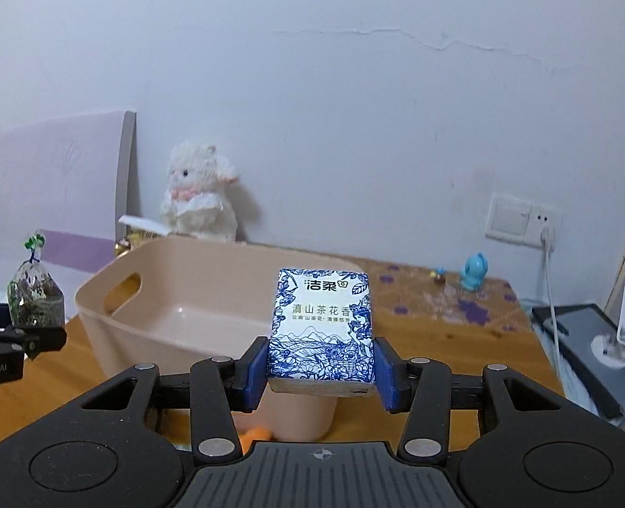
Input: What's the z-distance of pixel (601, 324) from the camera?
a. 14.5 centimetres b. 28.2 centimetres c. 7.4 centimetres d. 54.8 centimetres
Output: d
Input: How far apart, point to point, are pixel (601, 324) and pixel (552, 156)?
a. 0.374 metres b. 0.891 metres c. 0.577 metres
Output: a
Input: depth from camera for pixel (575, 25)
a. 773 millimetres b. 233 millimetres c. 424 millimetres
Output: c
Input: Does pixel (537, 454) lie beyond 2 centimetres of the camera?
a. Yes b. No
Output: a
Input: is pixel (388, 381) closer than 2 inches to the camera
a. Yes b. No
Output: b
